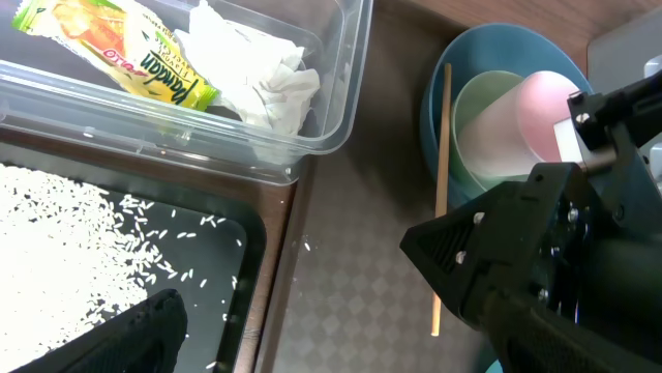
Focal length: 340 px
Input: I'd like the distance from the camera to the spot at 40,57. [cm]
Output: About 23.1cm
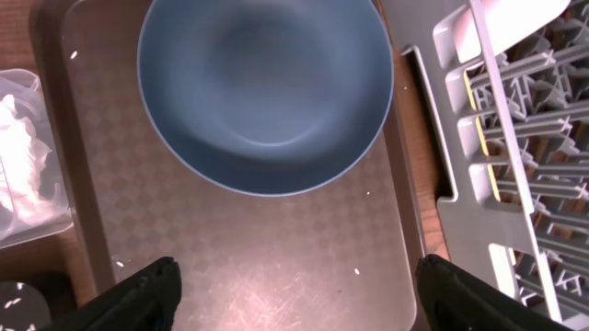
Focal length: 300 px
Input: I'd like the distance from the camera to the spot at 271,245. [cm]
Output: About 28.4cm
